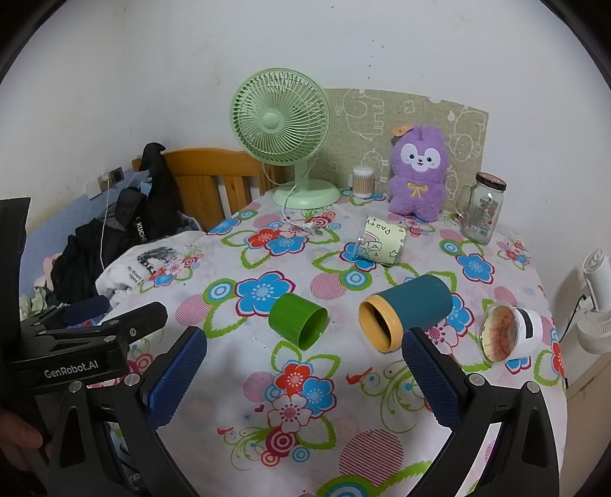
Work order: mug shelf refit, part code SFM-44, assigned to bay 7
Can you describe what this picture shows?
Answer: A gripper reaches toward a table with a flowery cloth, where several cups lie on their sides in front of a green fan, a purple plush toy and a glass jar.
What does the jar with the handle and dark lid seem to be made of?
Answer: Clear glass
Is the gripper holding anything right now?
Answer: No, nothing
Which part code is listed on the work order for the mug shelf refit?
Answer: The part code listed is SFM-44.
Give me the width of the pale printed cup near (382, 240), please. (in cm) Roughly is fine. Don't use digits.
Answer: Seven centimetres.
